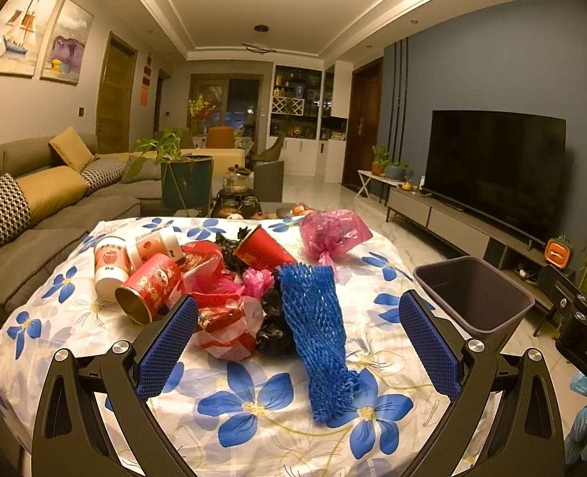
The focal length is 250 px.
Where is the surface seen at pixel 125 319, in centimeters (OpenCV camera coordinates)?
(-22.5, 11.0, 26.1)

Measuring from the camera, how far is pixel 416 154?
2.518 meters

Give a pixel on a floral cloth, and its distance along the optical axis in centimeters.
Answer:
(261, 410), 19.4 centimeters

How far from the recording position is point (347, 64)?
3.761 m

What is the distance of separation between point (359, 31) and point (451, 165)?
8.450 feet

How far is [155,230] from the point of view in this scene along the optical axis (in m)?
0.521

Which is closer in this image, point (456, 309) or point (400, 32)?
point (456, 309)

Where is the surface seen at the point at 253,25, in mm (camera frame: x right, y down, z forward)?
(-650, -3302, 2727)

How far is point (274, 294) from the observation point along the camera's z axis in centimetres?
26.6

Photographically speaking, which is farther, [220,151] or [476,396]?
[220,151]

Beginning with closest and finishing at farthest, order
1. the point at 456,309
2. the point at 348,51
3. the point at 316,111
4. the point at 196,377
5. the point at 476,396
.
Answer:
the point at 476,396 < the point at 196,377 < the point at 456,309 < the point at 348,51 < the point at 316,111

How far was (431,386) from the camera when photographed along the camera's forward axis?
22.0 centimetres

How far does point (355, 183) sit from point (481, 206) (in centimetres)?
269.3

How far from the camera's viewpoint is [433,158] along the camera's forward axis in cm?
203.8

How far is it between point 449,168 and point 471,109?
0.627m

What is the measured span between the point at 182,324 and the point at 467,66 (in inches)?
107.13

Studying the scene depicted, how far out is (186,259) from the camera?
13.64 inches

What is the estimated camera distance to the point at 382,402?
21.0 centimetres
